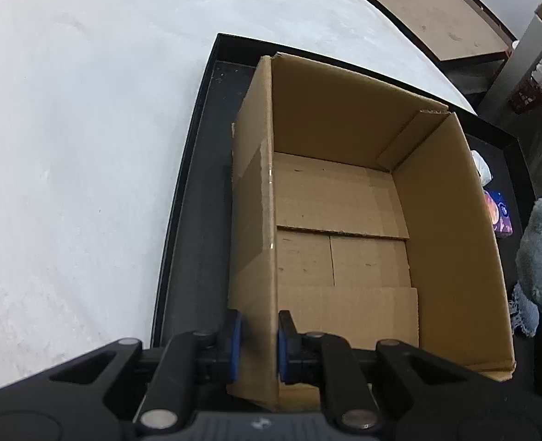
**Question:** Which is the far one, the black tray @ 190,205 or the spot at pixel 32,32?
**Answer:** The spot at pixel 32,32.

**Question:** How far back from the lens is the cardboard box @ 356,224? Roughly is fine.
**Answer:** 0.24 m.

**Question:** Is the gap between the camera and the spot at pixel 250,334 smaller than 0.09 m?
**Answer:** No.

